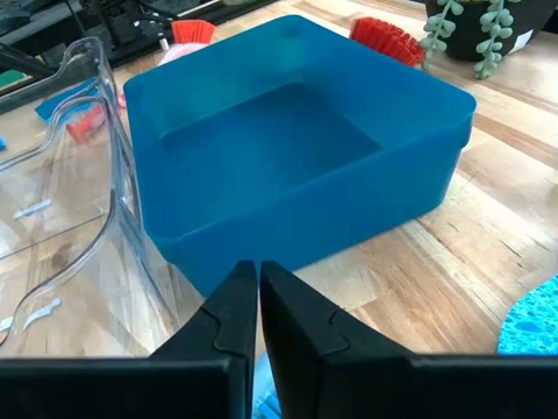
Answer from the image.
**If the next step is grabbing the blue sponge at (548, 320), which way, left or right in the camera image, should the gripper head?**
right

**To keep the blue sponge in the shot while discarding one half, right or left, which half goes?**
left

